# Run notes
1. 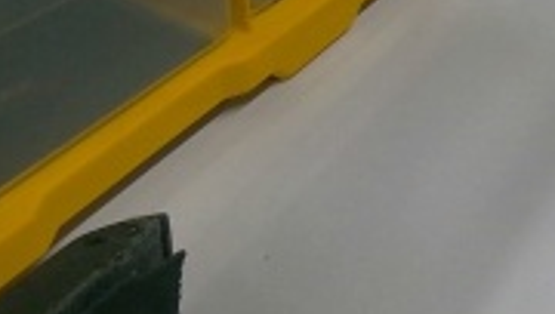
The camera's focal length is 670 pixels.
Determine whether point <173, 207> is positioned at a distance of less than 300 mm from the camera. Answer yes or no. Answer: yes
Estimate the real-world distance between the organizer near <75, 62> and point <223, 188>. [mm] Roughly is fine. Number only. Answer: 61
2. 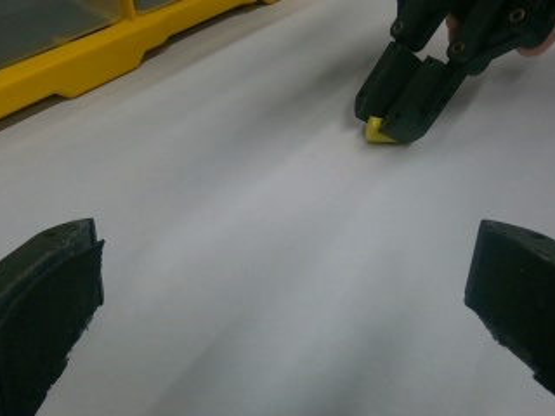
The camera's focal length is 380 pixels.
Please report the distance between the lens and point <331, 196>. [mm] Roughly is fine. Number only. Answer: 184
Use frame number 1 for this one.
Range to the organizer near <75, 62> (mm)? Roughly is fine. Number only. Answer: 208
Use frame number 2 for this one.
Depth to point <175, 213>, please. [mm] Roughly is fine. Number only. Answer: 170
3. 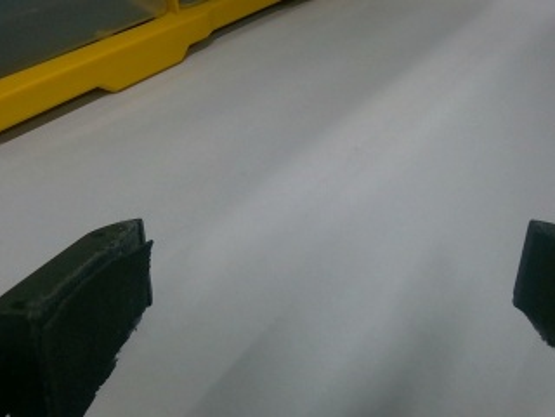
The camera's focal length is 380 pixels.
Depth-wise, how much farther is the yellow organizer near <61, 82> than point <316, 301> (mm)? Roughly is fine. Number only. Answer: 63
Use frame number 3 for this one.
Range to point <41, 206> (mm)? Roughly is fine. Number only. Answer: 177
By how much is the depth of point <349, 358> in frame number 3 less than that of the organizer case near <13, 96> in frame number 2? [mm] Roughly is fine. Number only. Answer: 61
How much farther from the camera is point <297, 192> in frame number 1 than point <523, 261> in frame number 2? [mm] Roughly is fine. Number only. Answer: 165
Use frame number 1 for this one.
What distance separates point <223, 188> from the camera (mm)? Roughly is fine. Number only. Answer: 238
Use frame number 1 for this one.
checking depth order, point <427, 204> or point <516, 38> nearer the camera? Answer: point <427, 204>
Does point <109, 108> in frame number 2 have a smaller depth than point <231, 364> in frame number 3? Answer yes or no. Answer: no
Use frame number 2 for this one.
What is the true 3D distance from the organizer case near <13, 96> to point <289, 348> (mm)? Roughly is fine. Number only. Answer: 191
